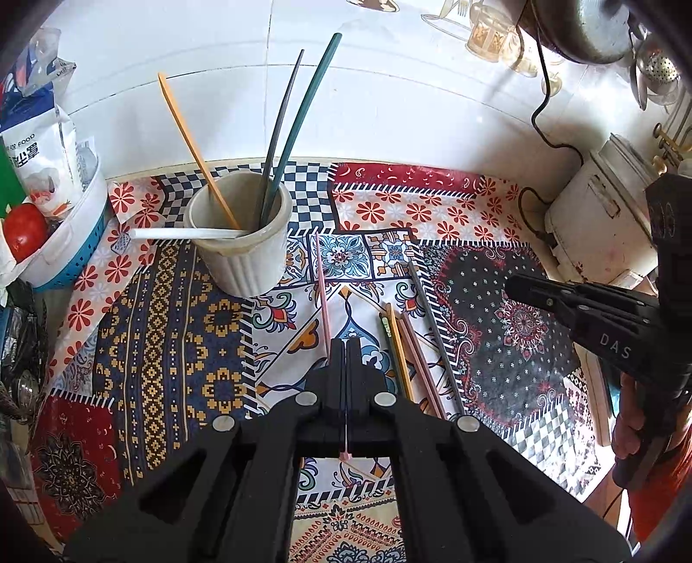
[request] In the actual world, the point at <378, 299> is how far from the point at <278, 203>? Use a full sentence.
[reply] distance from the point at <378, 299> to the point at <278, 203> is roughly 14.4 centimetres
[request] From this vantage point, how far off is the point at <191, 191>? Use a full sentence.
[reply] The camera is separated from the point at <191, 191> by 31.4 centimetres.
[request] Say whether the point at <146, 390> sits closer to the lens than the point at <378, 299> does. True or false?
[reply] true
